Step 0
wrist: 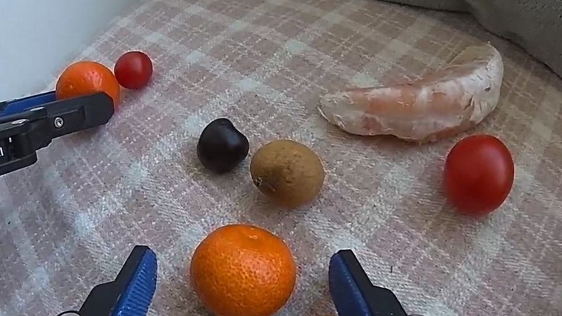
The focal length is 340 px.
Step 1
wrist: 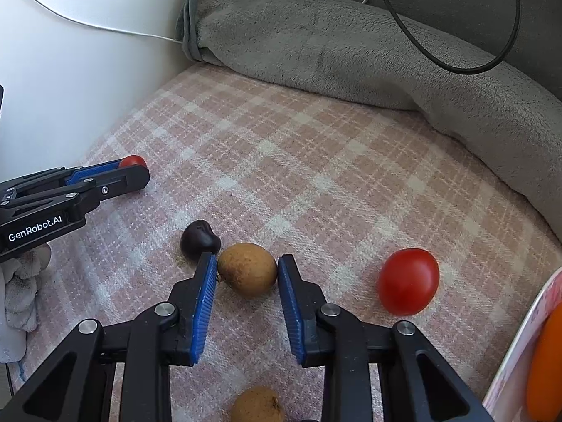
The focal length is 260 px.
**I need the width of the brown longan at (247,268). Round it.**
About 3 cm.

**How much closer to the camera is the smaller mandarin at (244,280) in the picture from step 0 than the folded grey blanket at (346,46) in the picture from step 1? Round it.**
6 cm.

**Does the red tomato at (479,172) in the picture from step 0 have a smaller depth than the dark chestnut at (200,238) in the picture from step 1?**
Yes.

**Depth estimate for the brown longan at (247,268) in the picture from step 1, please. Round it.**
About 12 cm.

